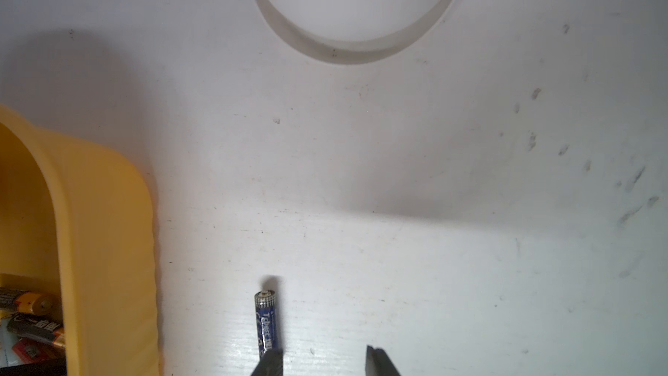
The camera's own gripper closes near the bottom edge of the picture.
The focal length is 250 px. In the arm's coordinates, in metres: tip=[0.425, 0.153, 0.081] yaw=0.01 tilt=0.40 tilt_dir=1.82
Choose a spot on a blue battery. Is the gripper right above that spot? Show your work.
Blue battery: pixel (266, 323)
Where the gripper would land: (331, 295)
Error right in the image ≈ -0.040 m
Error up in the image ≈ -0.015 m
Image right, in the arm's axes = (cos(yaw), sin(yaw)) = (cos(0.01), sin(0.01)) = (1.000, 0.010)
Image up, in the arm's axes = (-sin(yaw), cos(yaw)) = (-0.010, 1.000)
Move = error right × image right + error up × image up = -0.040 × (1.000, 0.010) + (-0.015) × (-0.010, 1.000) = (-0.040, -0.015) m
Target = tip + move = (0.425, 0.153) + (-0.040, -0.015) = (0.385, 0.138) m
Distance to move = √((-0.040)² + (-0.015)²) = 0.043 m
Lined up (within 0.02 m)? 0.043 ≥ 0.02, so no
